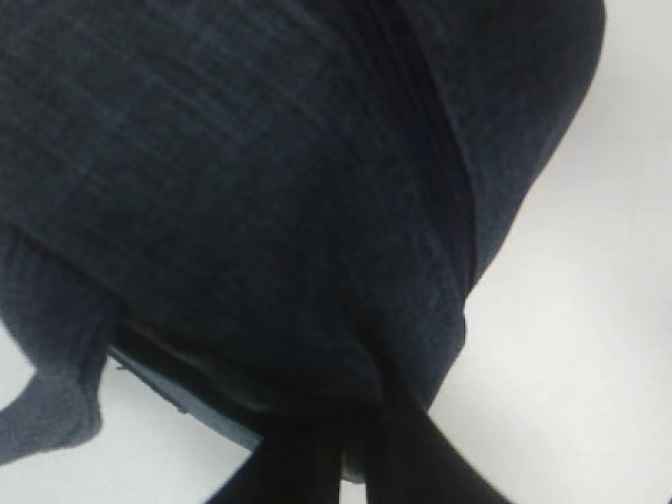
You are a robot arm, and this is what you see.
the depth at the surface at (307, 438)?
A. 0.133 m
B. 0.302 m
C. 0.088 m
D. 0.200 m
C.
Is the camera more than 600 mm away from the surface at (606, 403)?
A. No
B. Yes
A.
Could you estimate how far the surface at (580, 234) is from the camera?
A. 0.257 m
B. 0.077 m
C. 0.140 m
A.
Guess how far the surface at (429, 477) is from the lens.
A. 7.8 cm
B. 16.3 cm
A.
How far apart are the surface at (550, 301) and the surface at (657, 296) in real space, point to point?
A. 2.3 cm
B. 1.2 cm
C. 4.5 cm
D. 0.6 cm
C.
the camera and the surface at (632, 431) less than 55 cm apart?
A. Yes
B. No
A.
